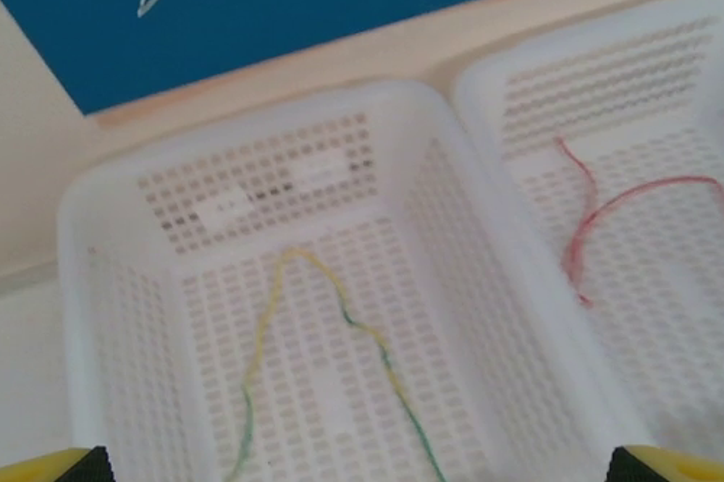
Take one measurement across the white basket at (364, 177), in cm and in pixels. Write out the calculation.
Actual size ≈ 28.3 cm
Edges: (69, 379), (592, 337)
Size in pixels = √((592 − 69)² + (379 − 337)²) = 525 px
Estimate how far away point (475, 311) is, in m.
0.373
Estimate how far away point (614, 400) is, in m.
0.284
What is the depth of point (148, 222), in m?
0.406
